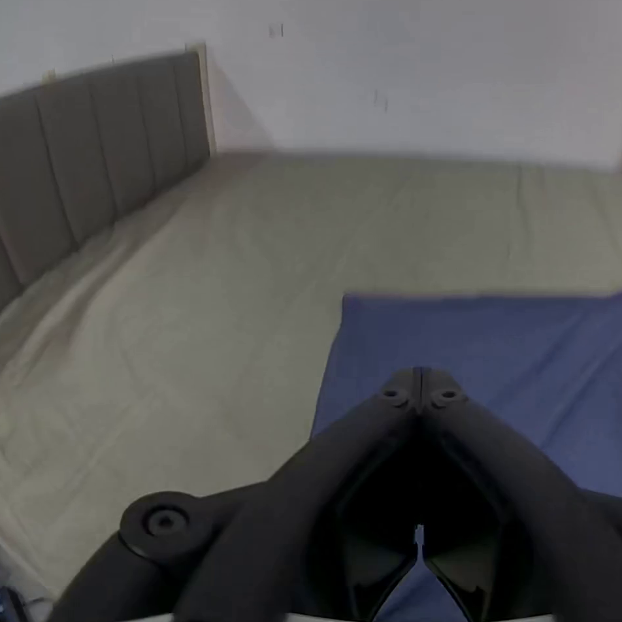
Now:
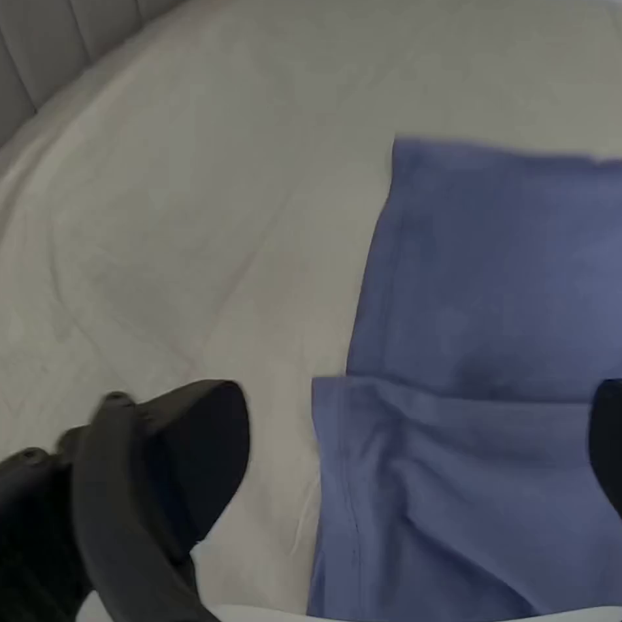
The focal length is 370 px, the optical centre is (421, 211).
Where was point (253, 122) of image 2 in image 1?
[259, 286]
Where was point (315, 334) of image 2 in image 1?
[303, 399]
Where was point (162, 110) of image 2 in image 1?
[194, 272]
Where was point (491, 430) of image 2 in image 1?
hidden
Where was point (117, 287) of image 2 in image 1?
[182, 378]
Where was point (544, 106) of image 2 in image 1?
[444, 268]
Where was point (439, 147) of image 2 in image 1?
[371, 302]
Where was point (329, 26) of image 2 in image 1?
[304, 215]
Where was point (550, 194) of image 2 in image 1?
[438, 324]
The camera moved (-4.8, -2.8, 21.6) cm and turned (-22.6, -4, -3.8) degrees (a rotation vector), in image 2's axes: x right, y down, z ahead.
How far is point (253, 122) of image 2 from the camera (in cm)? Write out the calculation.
Match in image 1: (259, 286)
Lens distortion: too large to triangulate
Depth by eye: about 32.4 cm
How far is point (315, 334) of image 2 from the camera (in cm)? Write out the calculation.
Match in image 1: (303, 399)
Lens distortion: too large to triangulate
Depth by eye: about 20.1 cm
